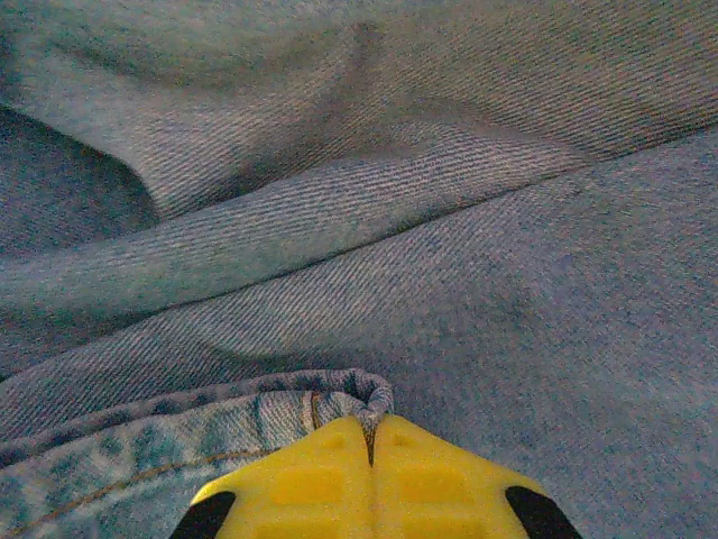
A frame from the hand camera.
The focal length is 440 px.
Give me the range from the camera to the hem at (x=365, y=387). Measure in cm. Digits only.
10.3
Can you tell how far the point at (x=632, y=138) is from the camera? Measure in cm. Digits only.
9.4
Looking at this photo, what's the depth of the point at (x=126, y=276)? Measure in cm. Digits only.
10.4
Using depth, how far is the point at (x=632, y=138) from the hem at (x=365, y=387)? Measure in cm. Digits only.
8.2
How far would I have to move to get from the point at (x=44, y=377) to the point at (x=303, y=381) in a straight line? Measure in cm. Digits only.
6.3
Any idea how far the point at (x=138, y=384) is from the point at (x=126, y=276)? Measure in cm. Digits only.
2.7
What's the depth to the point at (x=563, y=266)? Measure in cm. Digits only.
10.1
